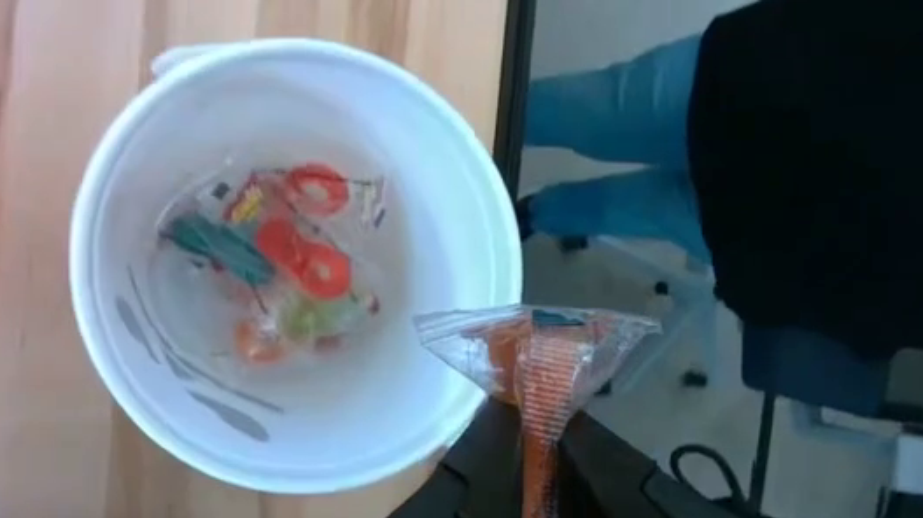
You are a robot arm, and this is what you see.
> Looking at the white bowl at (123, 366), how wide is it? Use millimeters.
143 millimeters wide.
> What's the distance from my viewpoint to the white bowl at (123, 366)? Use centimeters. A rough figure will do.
The camera is 16 centimeters from the white bowl at (123, 366).
